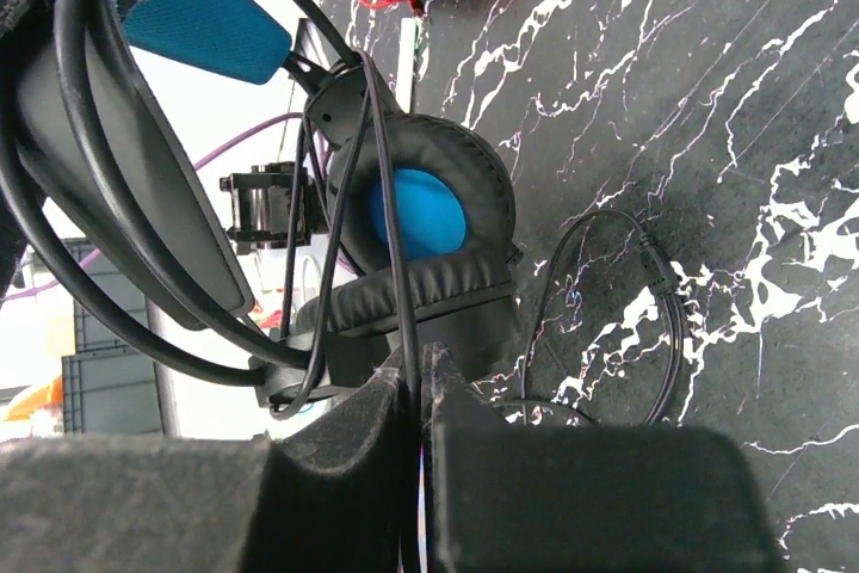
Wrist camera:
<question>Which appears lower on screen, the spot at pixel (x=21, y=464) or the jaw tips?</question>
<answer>The spot at pixel (x=21, y=464).</answer>
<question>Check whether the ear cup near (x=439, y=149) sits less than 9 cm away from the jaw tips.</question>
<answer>No.</answer>
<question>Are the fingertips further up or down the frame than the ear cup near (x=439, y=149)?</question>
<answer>Down.</answer>
